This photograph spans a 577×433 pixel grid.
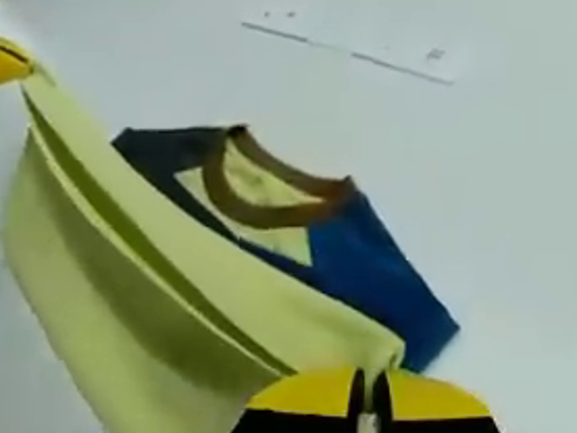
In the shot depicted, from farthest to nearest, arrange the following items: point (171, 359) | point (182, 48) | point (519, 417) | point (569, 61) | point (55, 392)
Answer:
point (182, 48), point (569, 61), point (55, 392), point (171, 359), point (519, 417)

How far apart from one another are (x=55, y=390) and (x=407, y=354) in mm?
236

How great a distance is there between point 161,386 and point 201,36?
42.9cm

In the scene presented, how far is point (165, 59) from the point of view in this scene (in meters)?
0.502

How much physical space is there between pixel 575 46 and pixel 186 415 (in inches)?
18.49

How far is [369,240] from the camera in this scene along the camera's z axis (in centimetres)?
27.9

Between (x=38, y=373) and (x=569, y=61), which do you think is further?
(x=569, y=61)

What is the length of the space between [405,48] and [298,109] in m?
0.132

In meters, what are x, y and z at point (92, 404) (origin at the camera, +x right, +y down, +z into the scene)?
(-0.130, 0.125, 0.250)

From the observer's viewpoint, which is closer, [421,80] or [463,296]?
[463,296]

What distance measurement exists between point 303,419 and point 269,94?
1.176 feet

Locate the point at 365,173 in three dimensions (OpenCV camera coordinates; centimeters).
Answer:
(5.7, -3.1, 32.1)

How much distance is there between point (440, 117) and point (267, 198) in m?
0.156

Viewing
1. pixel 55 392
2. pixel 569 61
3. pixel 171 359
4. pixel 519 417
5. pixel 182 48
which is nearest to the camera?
pixel 519 417

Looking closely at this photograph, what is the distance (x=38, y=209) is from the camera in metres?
0.312

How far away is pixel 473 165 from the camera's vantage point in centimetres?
30.1

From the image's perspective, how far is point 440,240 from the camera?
272 mm

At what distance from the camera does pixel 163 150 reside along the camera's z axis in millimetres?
384

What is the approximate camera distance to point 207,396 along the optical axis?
21.3 centimetres

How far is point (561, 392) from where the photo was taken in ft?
0.633

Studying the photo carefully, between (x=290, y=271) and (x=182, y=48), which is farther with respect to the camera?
(x=182, y=48)

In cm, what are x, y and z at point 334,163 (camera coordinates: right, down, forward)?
(3.5, -4.0, 33.4)

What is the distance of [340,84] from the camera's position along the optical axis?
1.291 ft
